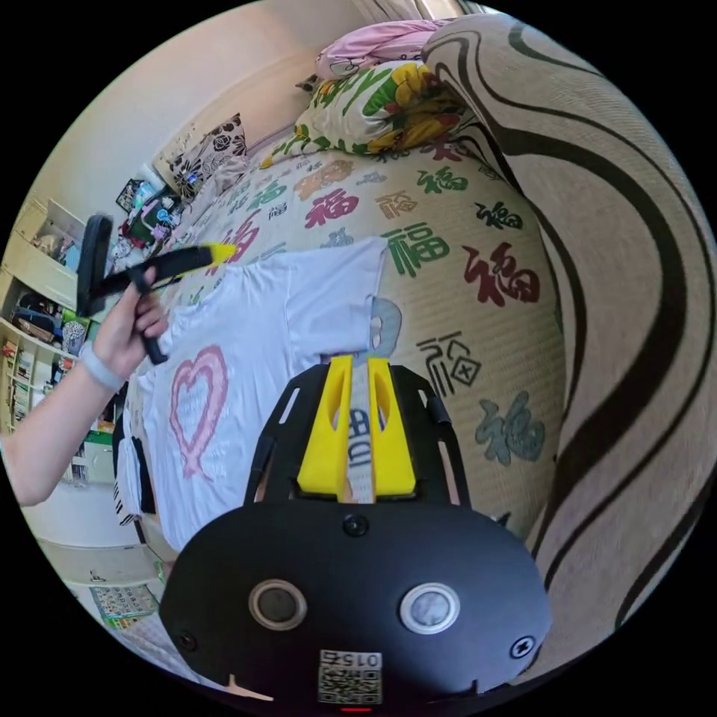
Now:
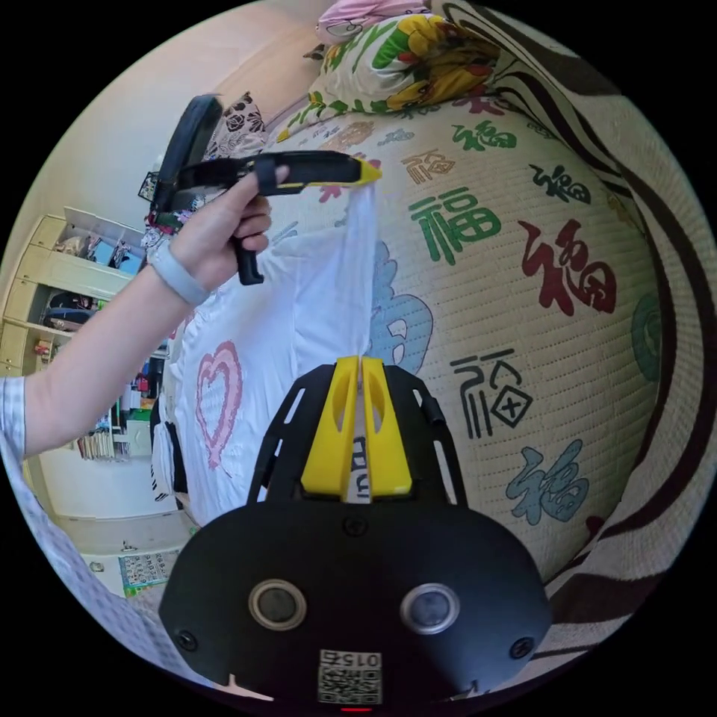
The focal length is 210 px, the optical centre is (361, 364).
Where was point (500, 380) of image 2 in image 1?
[454, 353]
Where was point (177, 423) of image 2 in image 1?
[145, 436]
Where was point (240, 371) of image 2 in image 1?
[225, 371]
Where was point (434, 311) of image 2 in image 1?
[402, 309]
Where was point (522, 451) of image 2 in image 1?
[480, 403]
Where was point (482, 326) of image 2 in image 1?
[438, 317]
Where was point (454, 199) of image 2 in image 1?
[415, 230]
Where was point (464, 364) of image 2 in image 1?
[427, 344]
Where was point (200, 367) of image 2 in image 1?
[176, 375]
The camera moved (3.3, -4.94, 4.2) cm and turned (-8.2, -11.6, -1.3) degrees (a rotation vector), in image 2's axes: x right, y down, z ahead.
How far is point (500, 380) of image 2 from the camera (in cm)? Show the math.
Same point in image 1: (454, 353)
Lens distortion: too large to triangulate
Estimated depth ≈ 14.0 cm
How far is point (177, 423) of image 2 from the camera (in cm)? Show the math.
Same point in image 1: (145, 436)
Lens distortion: too large to triangulate
Estimated depth ≈ 49.4 cm
